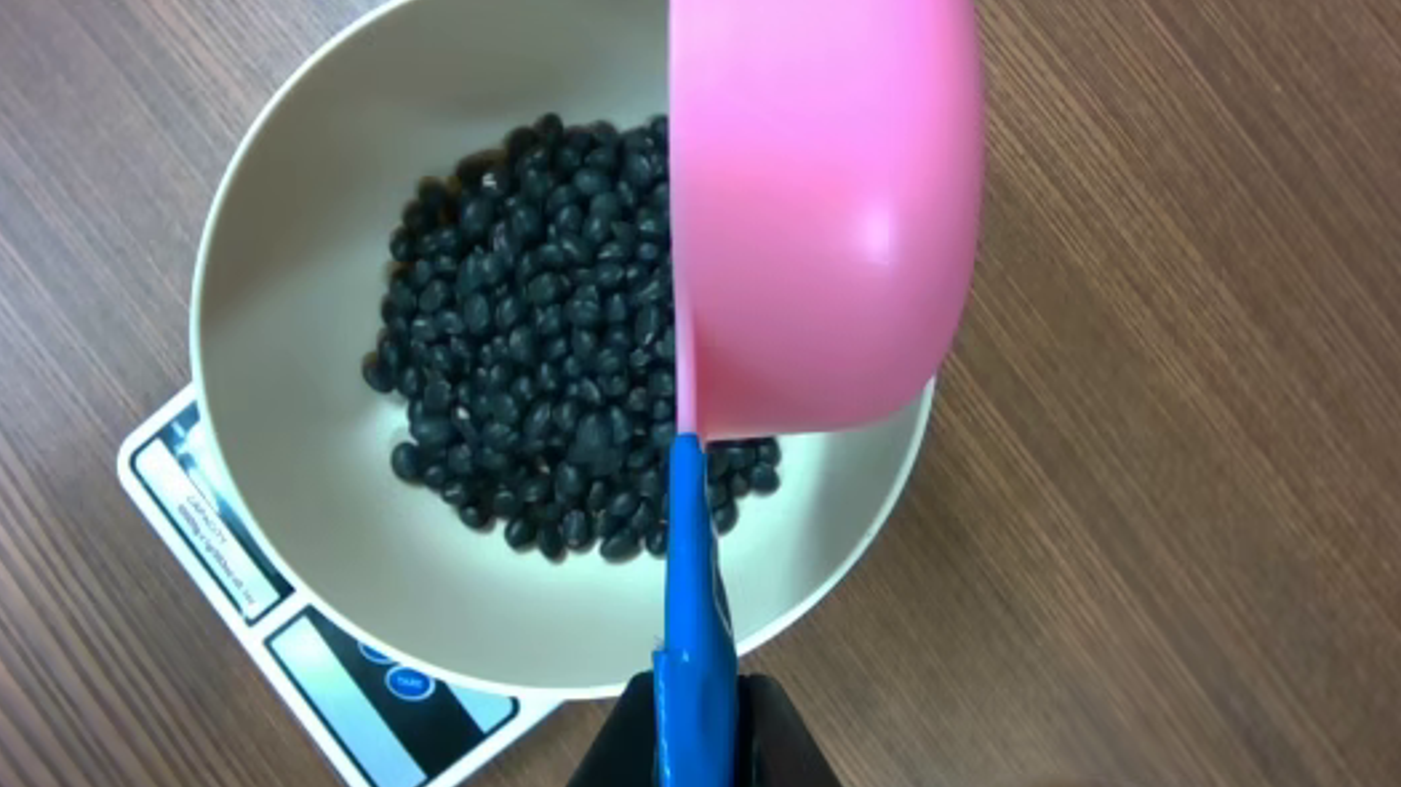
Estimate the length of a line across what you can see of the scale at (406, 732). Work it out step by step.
Real size ≈ 15.2 cm
Opposite edges: (119, 459), (479, 769)
Size in the image = √((479 - 119)² + (769 - 459)²) = 475 px
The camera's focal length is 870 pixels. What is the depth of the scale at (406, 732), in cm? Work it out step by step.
Distance from the camera = focal length · real size / size in the image = 870 · 15.2 / 475 = 27.8 cm
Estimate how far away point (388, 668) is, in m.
0.270
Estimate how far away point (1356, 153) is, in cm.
30.6
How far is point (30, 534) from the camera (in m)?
0.290
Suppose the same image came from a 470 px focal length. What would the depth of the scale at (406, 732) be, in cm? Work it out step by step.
Distance from the camera = focal length · real size / size in the image = 470 · 15.2 / 475 = 15.0 cm
